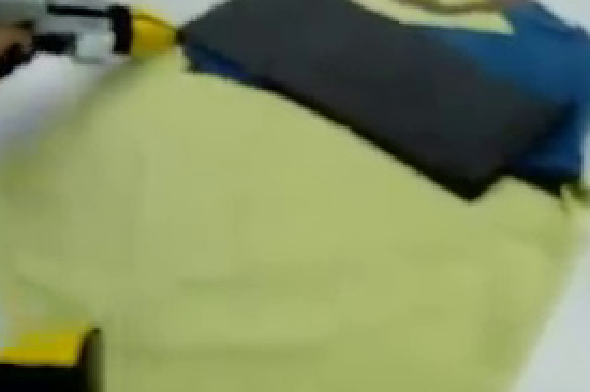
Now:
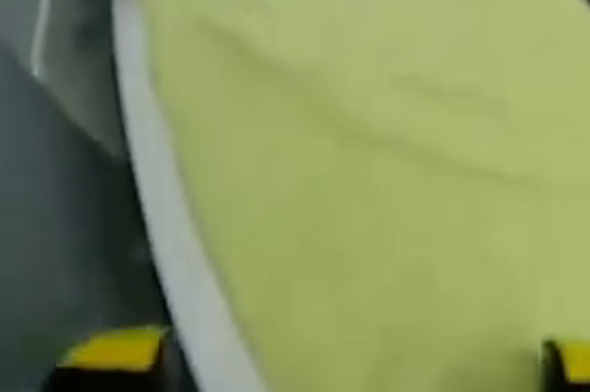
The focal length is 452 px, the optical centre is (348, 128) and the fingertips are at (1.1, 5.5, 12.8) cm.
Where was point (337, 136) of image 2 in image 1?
[155, 363]
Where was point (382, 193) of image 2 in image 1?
out of view
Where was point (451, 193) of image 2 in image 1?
[262, 384]
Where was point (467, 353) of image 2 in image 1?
out of view
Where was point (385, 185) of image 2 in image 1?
out of view
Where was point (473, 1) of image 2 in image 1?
[237, 182]
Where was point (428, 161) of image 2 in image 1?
[234, 361]
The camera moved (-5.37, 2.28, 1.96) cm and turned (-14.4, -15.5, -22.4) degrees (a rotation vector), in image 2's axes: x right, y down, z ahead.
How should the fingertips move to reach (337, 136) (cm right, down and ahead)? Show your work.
Match in image 1: (155, 363)
Lens distortion: too large to triangulate
Depth ≈ 17.8 cm
Right of the camera = (x - centre x) × depth / focal length = (337 - 348) × 17.8 / 452 = -0.4 cm
Down from the camera = (y - centre y) × depth / focal length = (136 - 128) × 17.8 / 452 = 0.3 cm
From the fingertips = (right, down, depth) - fingertips = (-0.4, 0.3, 17.8) - (1.1, 5.5, 12.8) = (-1.5, -5.2, 5.0) cm
Between the fingers? no
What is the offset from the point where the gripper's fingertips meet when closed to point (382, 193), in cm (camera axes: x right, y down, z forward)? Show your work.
Match in image 1: out of view, so can't triangulate
Depth ≈ 16.1 cm
Right of the camera = (x - centre x) × depth / focal length = (382 - 348) × 16.1 / 452 = 1.2 cm
Down from the camera = (y - centre y) × depth / focal length = (193 - 128) × 16.1 / 452 = 2.3 cm
From the fingertips = (right, down, depth) - fingertips = (1.2, 2.3, 16.1) - (1.1, 5.5, 12.8) = (0.1, -3.2, 3.3) cm
Between the fingers? no
